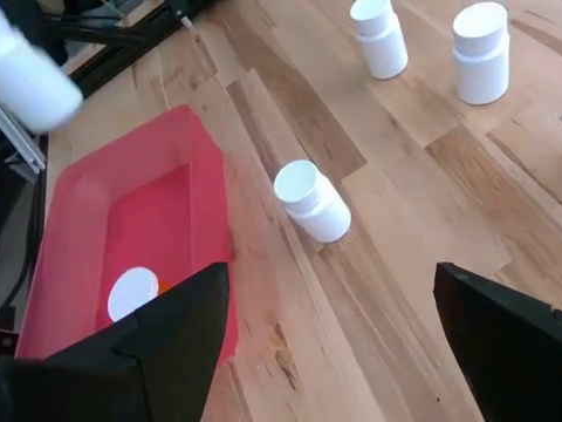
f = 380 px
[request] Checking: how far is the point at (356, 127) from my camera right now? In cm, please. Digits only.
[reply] 36.4
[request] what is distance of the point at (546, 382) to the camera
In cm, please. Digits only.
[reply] 6.3
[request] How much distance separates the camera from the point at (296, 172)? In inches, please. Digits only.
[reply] 10.9
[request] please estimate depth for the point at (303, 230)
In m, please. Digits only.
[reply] 0.337
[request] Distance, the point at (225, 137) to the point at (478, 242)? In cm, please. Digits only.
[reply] 29.6
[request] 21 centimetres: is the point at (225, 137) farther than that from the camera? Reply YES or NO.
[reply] YES
